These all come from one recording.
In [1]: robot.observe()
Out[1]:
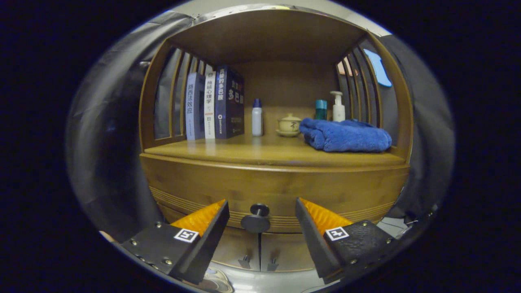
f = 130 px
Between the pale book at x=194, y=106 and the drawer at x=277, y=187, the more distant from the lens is the pale book.
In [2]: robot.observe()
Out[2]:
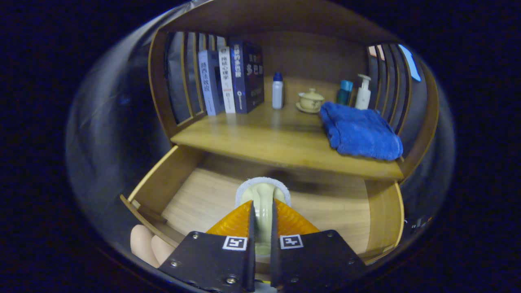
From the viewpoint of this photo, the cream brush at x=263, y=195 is 14.2 cm away.
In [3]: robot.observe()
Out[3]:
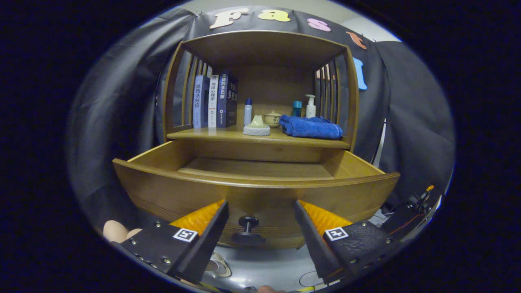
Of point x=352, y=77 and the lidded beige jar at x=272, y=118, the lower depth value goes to point x=352, y=77.
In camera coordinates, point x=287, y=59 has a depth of 44.6 cm.
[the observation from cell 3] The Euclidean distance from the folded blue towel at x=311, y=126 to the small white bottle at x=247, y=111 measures 29.0 cm.
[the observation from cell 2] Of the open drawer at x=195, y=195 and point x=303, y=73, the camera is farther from point x=303, y=73.
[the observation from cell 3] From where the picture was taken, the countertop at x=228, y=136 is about 32.8 cm away.
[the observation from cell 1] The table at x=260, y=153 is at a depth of 20.5 cm.
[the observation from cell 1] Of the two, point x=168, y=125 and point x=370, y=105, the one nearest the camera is point x=370, y=105.
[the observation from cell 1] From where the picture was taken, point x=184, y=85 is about 31.1 cm away.
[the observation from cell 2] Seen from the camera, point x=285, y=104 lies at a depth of 44.4 cm.
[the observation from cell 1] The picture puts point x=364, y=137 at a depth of 18.0 cm.
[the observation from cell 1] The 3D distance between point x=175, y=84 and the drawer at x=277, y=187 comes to 39.9 cm.
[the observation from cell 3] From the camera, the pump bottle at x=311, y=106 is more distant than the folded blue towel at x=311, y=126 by 17.9 cm.
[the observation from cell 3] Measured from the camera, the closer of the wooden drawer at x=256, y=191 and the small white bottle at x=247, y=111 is the wooden drawer.
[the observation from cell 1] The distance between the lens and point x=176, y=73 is 26.0 cm.
